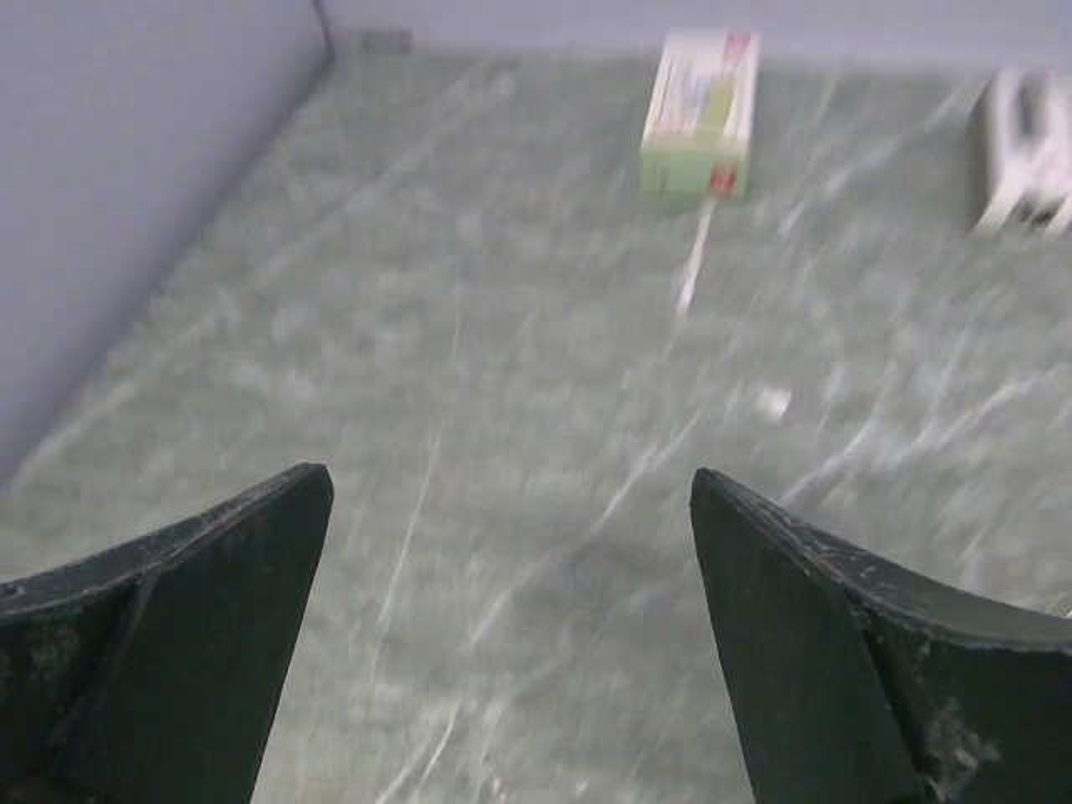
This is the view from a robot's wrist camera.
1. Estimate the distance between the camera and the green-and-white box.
Looks like 0.330 metres.
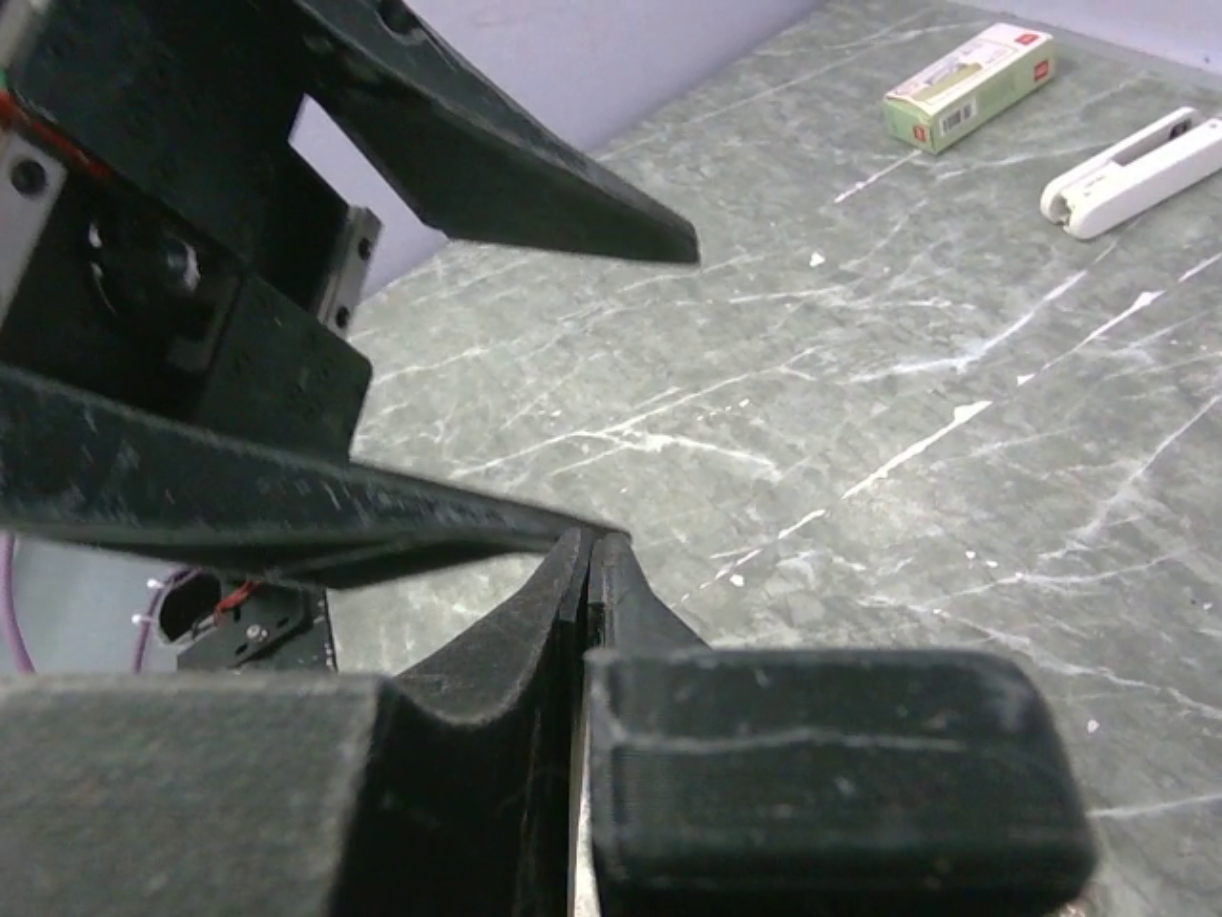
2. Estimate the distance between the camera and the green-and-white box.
Looks like 0.544 metres.
